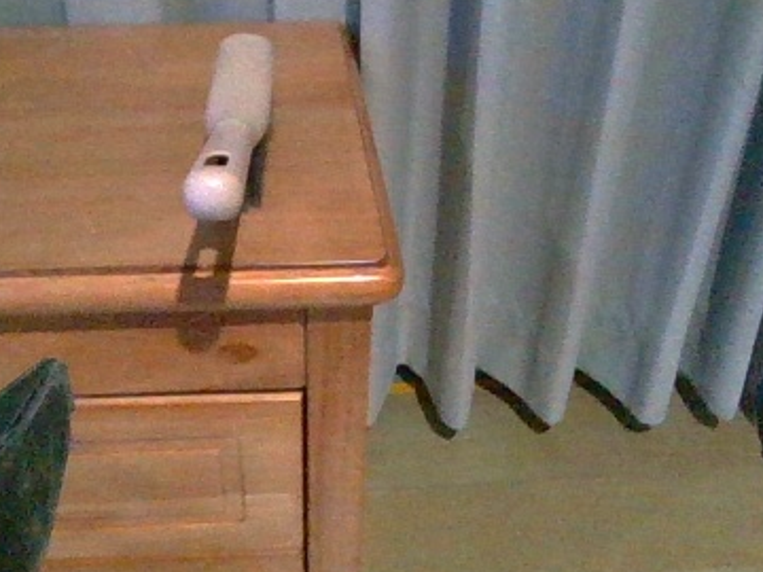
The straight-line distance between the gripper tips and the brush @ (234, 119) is 356 mm.
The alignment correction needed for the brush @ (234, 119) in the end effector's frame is 64 mm left and 115 mm down.
